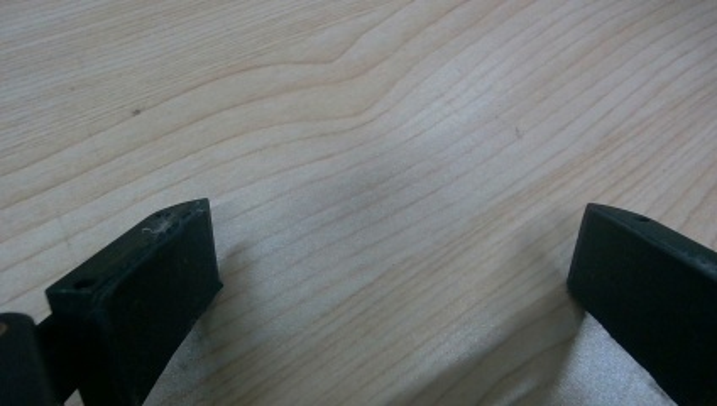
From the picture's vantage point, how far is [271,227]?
10.4 centimetres

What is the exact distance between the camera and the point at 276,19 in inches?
5.44

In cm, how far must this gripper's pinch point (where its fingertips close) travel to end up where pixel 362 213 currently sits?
1.2

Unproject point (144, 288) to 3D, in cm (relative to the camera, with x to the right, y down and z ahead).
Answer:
(-3.8, 1.5, 6.4)

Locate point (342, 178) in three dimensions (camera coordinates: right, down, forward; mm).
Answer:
(-5, -7, 110)

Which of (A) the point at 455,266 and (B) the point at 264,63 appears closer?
(A) the point at 455,266

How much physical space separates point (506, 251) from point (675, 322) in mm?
42

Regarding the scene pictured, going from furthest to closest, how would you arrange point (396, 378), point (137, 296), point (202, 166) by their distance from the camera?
point (202, 166) > point (396, 378) > point (137, 296)

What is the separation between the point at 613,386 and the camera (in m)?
0.088

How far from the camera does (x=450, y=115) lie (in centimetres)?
12.0

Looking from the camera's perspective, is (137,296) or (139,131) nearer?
(137,296)

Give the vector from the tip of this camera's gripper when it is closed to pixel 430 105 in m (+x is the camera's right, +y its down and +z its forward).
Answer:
(0.014, -0.040, 0.008)

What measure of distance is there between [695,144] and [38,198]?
20.3 centimetres

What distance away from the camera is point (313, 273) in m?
0.098

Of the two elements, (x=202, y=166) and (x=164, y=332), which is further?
(x=202, y=166)

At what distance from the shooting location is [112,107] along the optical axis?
12.1cm

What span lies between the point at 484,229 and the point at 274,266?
0.195 ft

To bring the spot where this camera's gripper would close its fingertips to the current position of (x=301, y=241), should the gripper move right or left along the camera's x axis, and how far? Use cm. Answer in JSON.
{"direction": "left", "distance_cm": 2.5}

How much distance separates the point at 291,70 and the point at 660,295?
0.386ft

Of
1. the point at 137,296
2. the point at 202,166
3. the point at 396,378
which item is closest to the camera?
the point at 137,296

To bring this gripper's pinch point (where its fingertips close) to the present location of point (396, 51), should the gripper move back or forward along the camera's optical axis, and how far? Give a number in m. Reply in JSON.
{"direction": "forward", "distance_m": 0.018}

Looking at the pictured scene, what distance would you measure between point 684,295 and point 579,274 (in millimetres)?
25

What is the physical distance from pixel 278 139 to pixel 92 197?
0.186 feet

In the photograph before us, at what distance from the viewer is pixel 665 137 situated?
118 mm

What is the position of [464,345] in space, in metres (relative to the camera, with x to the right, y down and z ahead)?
(0.026, 0.035, 0.091)

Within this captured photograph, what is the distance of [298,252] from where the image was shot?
10.1cm

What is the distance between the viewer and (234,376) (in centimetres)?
8.8
